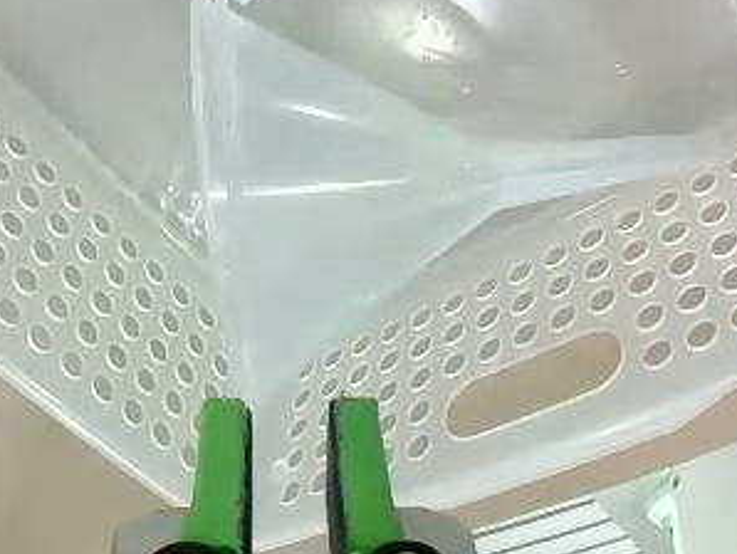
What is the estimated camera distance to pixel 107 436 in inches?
9.43

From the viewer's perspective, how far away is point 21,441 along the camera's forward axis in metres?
0.382

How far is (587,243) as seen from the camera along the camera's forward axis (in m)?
0.254

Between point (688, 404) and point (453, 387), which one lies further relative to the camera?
point (453, 387)

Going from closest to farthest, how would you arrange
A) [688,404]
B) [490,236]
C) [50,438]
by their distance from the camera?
[688,404], [490,236], [50,438]

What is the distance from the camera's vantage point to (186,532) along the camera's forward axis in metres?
0.110

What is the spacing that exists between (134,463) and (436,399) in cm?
8.8

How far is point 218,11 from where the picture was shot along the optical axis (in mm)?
228

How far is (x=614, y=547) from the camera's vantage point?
0.636m

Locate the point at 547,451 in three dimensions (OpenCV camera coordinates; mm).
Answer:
(46, 44, 223)

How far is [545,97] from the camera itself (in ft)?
0.788

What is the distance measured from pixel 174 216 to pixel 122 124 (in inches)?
1.42

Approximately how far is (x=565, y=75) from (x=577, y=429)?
0.307 ft

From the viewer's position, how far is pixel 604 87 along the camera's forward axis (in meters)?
0.236

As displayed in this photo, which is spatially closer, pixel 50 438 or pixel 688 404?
pixel 688 404

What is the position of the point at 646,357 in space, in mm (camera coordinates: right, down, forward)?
(70, 21, 217)
